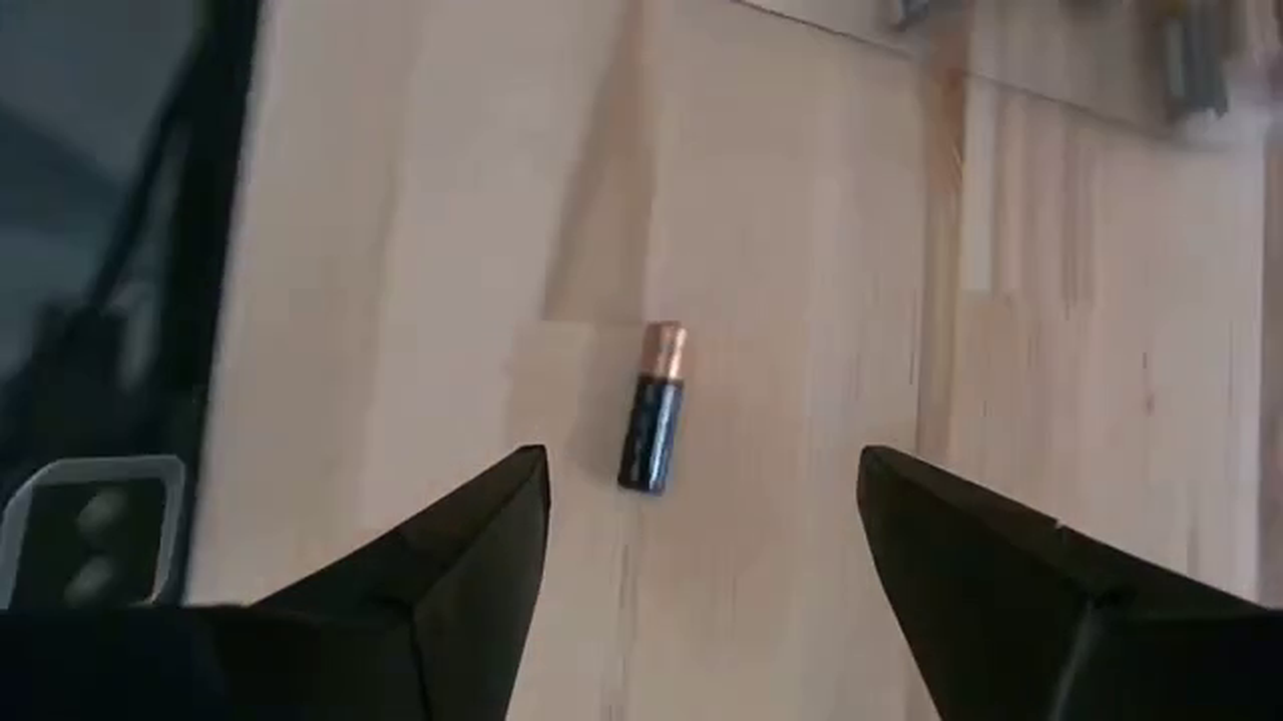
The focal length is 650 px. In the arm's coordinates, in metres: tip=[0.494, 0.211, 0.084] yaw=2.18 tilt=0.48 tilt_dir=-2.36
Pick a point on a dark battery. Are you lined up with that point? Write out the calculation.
Dark battery: at (662, 381)
Where the gripper would land: (715, 456)
Gap right in the image ≈ -0.015 m
Gap up in the image ≈ 0.022 m
Image right, in the arm's axes = (cos(yaw), sin(yaw)) = (cos(2.18), sin(2.18)) = (-0.572, 0.820)
Image up, in the arm's axes = (-sin(yaw), cos(yaw)) = (-0.820, -0.572)
Move = gap right * image right + gap up * image up = -0.015 * (-0.572, 0.820) + 0.022 * (-0.820, -0.572) = (-0.009, -0.025) m
New position = tip + move = (0.494, 0.211) + (-0.009, -0.025) = (0.485, 0.186) m
Distance to move = sqrt((-0.009)^2 + (-0.025)^2) = 0.027 m
Lined up (within 0.02 m)? 0.027 >= 0.02, so no
